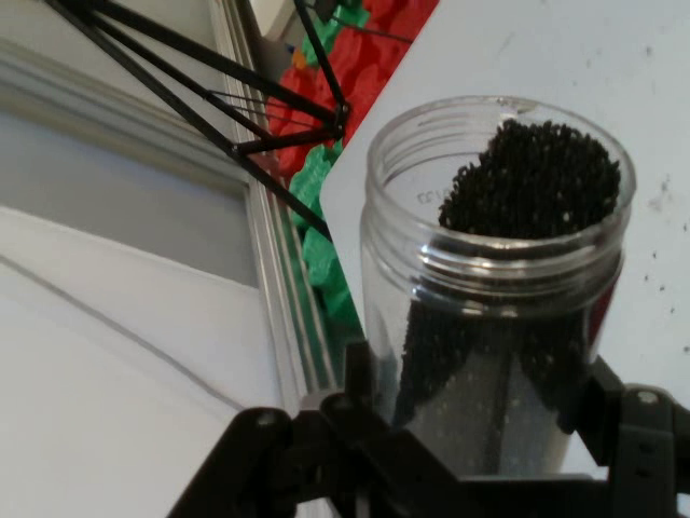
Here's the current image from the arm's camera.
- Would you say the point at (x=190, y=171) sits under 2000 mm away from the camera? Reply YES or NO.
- YES
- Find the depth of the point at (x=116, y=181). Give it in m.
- 1.019 m, roughly.
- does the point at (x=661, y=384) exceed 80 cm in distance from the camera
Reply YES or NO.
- NO
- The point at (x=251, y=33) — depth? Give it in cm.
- 178.2 cm or so.
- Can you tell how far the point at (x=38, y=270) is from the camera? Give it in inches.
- That's 30.9 in.
